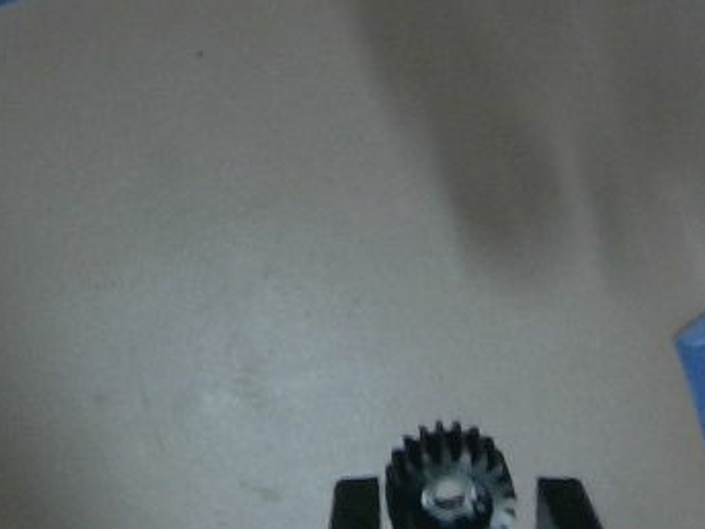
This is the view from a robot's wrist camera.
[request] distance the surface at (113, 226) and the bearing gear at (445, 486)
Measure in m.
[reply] approx. 0.099 metres
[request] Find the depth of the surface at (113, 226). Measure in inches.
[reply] approx. 8.9 inches
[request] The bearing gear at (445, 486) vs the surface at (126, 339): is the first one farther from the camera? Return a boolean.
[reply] false
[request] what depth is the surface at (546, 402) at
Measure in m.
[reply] approx. 0.226 metres
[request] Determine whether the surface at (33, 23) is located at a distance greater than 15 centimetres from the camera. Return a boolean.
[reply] true
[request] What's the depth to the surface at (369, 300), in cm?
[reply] approx. 22.4 centimetres
